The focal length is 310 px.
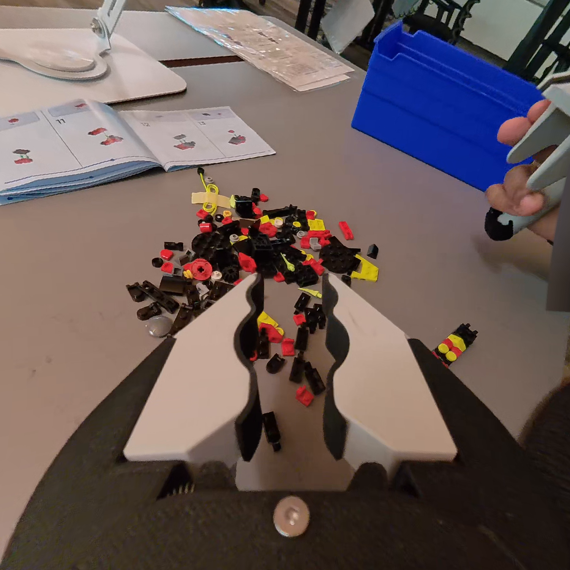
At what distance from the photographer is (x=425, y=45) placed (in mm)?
535

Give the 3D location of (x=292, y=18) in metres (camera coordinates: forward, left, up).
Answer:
(3.462, -0.100, 2.786)

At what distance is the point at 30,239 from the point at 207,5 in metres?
2.576

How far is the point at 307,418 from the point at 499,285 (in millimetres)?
272

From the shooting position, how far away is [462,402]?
7.1 centimetres

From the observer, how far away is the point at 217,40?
1.798 feet

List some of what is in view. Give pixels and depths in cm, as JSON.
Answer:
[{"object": "blue bin", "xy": [441, 109], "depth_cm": 41.1}, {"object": "open instruction booklet", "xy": [90, 144], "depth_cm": 28.0}, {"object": "white document stand", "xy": [51, 62], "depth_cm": 34.9}, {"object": "grey table", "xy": [51, 298], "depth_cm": 19.9}]

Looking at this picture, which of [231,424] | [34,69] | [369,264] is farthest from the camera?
[34,69]

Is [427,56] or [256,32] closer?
[427,56]

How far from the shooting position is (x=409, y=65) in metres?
0.395

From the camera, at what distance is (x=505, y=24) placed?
14.766 feet

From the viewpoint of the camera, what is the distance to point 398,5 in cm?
375.1

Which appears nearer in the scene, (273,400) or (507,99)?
(273,400)

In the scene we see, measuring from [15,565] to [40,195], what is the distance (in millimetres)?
271

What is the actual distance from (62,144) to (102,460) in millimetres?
301

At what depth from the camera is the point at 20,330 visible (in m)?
0.182

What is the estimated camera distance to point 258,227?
275mm

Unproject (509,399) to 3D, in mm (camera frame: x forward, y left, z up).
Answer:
(231, -181, -93)
